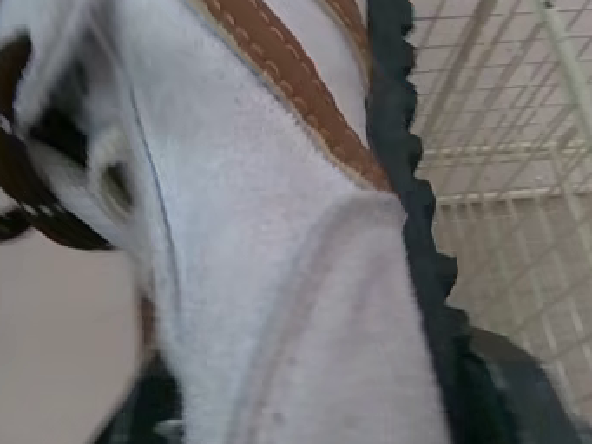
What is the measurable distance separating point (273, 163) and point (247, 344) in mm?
18

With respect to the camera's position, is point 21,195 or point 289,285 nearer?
point 289,285

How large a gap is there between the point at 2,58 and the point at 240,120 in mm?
30

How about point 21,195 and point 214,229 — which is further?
point 21,195

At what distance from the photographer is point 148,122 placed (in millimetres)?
70

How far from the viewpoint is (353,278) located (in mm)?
62

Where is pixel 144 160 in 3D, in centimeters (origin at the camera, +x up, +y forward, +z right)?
(0.6, 6.9, -1.5)

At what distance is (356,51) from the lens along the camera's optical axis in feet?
0.315

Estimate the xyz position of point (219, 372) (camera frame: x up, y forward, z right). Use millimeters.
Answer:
(-13, 57, -7)

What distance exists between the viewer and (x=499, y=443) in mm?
67

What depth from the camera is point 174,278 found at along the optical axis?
6.3 cm

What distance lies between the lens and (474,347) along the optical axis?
0.076 meters

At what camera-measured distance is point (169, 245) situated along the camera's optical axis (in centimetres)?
6.5

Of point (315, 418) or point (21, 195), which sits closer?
point (315, 418)

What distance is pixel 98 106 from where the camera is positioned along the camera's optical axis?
2.98 inches

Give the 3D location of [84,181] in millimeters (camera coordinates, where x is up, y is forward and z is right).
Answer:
(5, 82, -26)

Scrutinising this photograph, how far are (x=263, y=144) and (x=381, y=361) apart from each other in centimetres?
2.4

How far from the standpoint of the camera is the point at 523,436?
0.066 meters

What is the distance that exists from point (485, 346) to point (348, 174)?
0.085 feet

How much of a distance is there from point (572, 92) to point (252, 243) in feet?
0.427

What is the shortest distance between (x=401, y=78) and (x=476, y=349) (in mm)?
55
